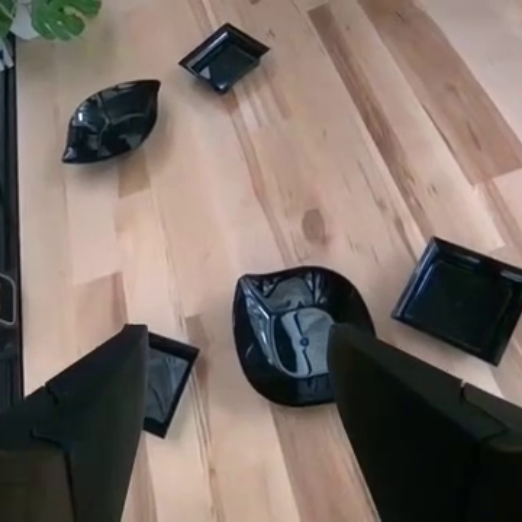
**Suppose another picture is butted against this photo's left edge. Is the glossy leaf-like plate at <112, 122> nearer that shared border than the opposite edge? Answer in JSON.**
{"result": "yes"}

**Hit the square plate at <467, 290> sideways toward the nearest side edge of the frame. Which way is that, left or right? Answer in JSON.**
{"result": "right"}

